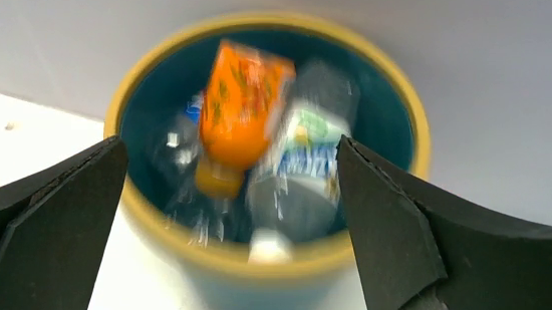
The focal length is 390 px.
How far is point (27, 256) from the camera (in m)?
0.085
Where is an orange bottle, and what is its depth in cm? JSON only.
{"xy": [244, 94], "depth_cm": 28.5}
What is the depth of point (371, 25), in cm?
36.9
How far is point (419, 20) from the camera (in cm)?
35.1
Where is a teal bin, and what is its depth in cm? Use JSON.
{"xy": [244, 290], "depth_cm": 23.0}
